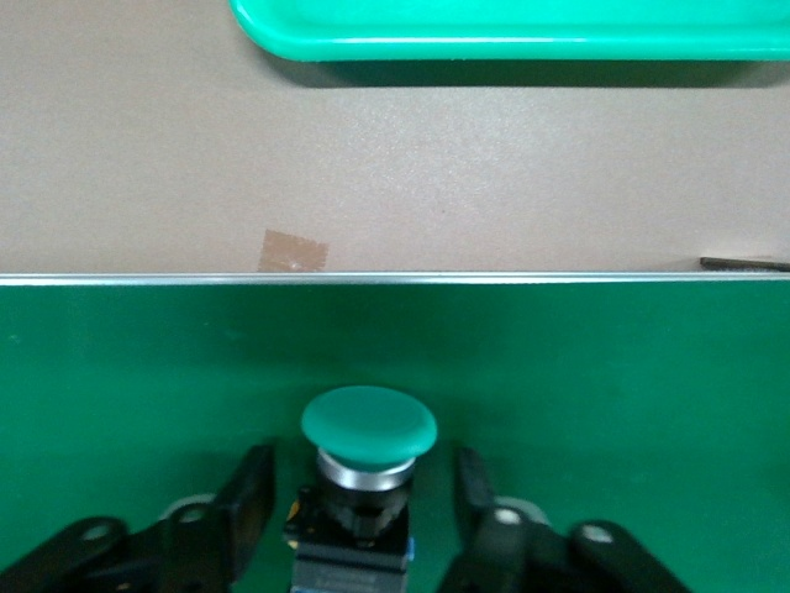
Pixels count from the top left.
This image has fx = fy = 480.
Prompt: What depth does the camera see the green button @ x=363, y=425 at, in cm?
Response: That's 13.8 centimetres.

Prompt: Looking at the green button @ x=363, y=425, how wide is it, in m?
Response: 0.039 metres wide.

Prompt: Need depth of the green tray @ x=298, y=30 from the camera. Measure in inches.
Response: 7.2 inches from the camera.

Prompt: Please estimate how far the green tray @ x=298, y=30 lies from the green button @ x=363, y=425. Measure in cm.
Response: 15.0 centimetres

